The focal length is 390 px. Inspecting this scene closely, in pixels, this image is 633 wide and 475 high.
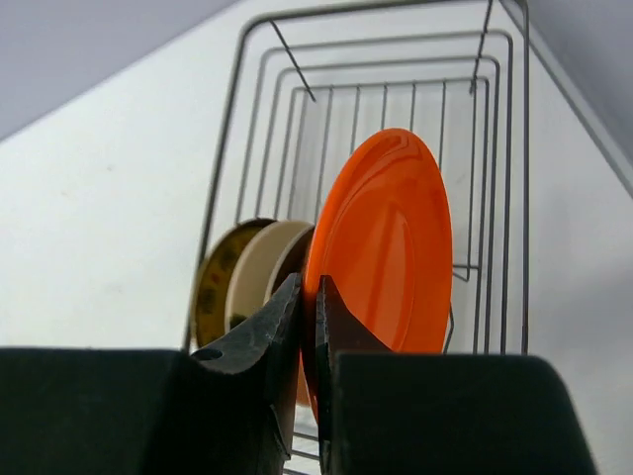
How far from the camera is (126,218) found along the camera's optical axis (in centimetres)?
50.0

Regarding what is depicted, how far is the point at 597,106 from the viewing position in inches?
15.05

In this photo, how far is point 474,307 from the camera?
1.178 feet

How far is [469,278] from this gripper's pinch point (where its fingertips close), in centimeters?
25.8

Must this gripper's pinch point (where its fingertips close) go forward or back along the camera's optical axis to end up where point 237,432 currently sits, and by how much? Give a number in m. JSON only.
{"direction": "back", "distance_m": 0.098}

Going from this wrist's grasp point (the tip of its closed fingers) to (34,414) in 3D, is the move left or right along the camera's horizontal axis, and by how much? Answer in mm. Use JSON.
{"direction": "left", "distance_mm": 17}

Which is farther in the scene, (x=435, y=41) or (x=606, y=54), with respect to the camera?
(x=435, y=41)

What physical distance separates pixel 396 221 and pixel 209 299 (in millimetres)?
168

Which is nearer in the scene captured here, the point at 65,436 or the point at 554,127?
the point at 65,436

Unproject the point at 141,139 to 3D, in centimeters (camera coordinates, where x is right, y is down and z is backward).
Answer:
(-24.9, -13.0, -52.4)

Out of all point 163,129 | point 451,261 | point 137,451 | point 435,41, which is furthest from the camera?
point 163,129

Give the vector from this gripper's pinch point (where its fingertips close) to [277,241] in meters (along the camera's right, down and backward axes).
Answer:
(-0.032, -0.013, -0.157)

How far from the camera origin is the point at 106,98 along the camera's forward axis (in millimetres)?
563

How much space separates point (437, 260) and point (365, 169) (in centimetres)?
7.9

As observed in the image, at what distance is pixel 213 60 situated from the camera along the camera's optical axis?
52.0 centimetres

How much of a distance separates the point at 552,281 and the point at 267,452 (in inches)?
13.70

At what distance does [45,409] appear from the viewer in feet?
0.10

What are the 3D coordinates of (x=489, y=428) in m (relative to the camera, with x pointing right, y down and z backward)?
(0.013, 0.015, -0.030)

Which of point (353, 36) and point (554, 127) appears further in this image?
point (353, 36)

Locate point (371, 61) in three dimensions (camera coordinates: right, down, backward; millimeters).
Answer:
(53, -199, -445)

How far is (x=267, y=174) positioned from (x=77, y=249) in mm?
282

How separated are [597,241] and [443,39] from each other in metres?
0.27

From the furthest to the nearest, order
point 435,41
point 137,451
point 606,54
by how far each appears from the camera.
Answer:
point 435,41, point 606,54, point 137,451

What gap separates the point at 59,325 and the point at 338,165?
0.41 metres

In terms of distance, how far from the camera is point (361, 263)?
185 millimetres

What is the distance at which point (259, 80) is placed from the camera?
19.17 inches

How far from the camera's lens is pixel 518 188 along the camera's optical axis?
37.3 centimetres
